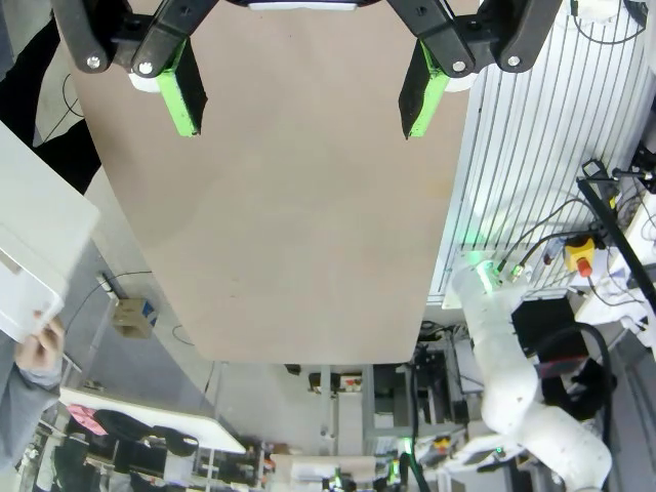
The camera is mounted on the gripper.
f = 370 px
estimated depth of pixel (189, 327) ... 35.0 inches.
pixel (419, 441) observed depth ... 79.1 inches.
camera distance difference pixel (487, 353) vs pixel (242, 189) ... 5.1 inches.
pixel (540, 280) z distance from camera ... 37.1 inches.
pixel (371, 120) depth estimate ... 19.9 inches.
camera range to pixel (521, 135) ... 26.0 inches.
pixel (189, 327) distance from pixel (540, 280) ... 38.8 inches.
